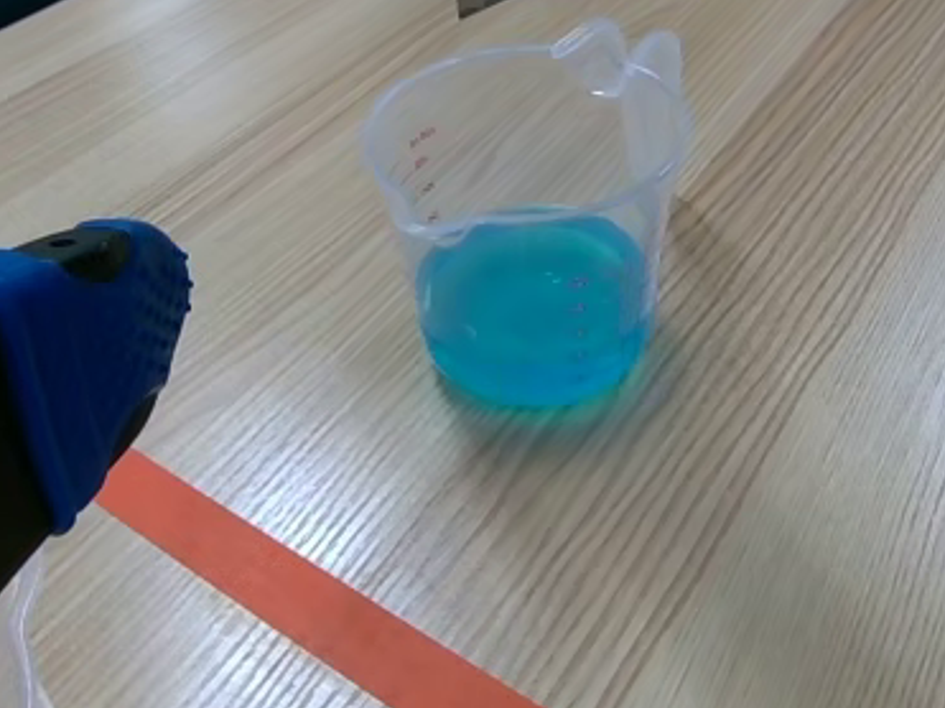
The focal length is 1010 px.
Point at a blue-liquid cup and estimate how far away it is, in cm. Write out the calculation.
Position in the image: (528, 161)
Opposite edges: (508, 49), (601, 393)
Size in the image = √((601 - 508)² + (393 - 49)²) = 356 px
Real size ≈ 11.2 cm
Depth = focal length · real size / size in the image = 1010 · 11.2 / 356 = 31.8 cm
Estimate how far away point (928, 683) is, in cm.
23.8
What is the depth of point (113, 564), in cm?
27.9
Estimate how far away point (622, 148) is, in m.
0.329
